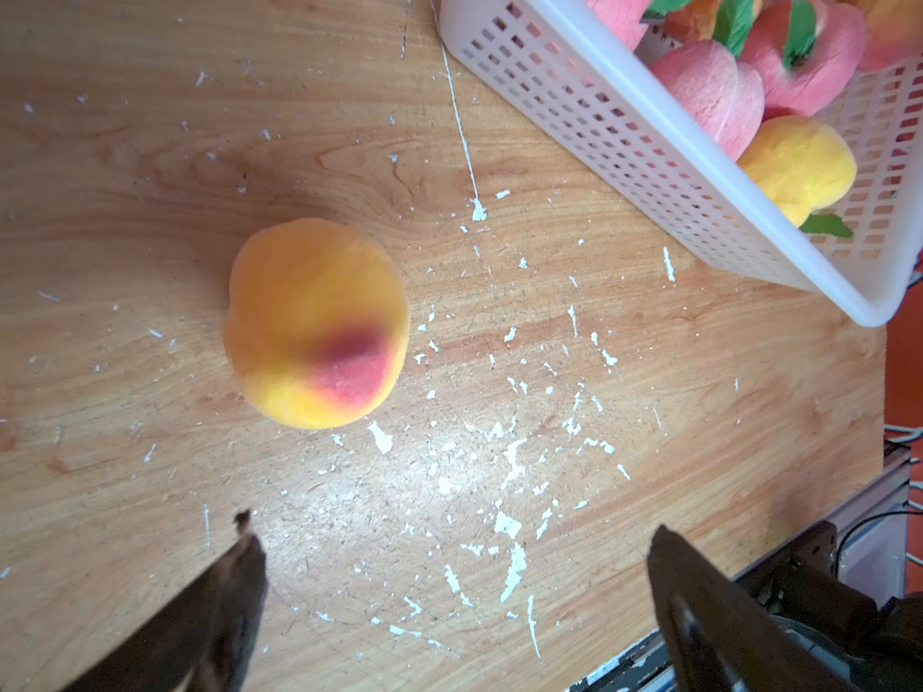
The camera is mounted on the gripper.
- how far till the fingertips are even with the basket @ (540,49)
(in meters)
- The basket @ (540,49): 0.138 m.
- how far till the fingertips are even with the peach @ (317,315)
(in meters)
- The peach @ (317,315): 0.059 m.
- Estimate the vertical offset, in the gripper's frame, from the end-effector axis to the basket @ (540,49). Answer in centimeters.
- Move 11.5 cm up.
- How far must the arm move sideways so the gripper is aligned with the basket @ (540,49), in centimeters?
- 4.1 cm right or so.
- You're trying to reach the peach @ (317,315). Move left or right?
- Pretty sure it's left.
